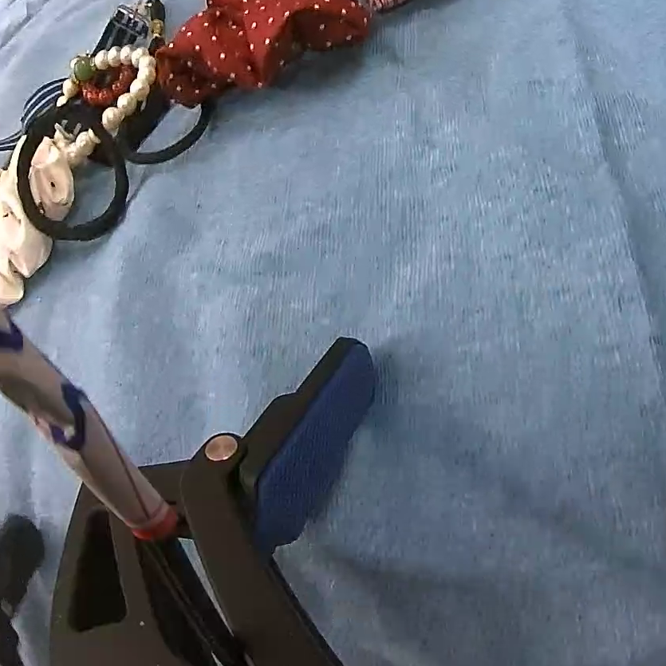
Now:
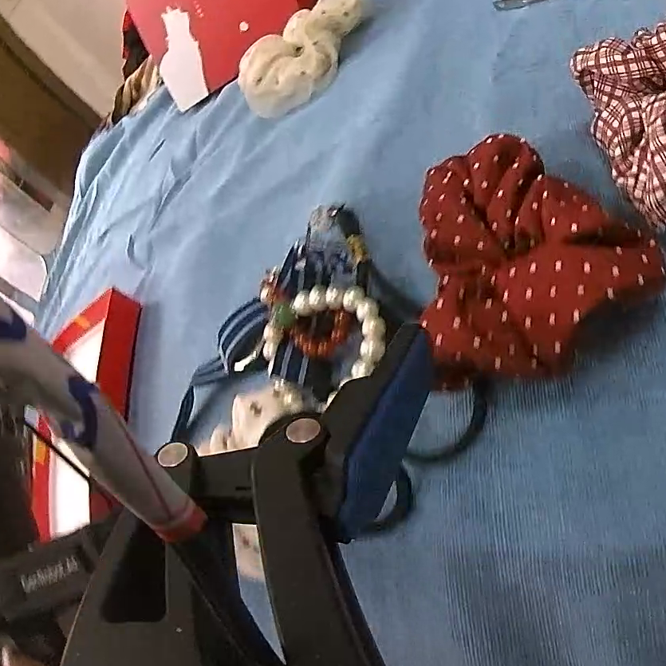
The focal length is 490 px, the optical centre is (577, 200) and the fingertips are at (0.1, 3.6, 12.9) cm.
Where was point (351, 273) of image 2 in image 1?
[145, 42]
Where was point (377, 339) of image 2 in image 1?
[146, 83]
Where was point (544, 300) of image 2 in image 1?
[271, 13]
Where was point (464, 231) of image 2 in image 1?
out of view
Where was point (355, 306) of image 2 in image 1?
[139, 61]
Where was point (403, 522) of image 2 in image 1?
[114, 225]
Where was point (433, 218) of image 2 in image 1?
out of view
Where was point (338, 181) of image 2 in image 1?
out of view
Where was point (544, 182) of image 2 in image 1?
out of view
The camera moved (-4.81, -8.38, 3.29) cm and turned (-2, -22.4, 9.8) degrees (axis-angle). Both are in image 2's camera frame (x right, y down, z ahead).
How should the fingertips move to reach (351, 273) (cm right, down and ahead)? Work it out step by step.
In image 1: (145, 42)
Lens distortion: too large to triangulate
Depth: about 19.1 cm
Right of the camera: about -9.6 cm
Down from the camera: about 3.1 cm
From the fingertips = (right, down, depth) - fingertips = (-9.6, 3.1, 19.1) - (0.1, 3.6, 12.9) = (-9.7, -0.5, 6.2) cm
Between the fingers? no
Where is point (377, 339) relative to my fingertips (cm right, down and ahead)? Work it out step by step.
In image 1: (146, 83)
Lens distortion: too large to triangulate
Depth: about 17.2 cm
Right of the camera: about -7.7 cm
Down from the camera: about 5.3 cm
From the fingertips = (right, down, depth) - fingertips = (-7.7, 5.3, 17.2) - (0.1, 3.6, 12.9) = (-7.8, 1.7, 4.3) cm
Between the fingers? no
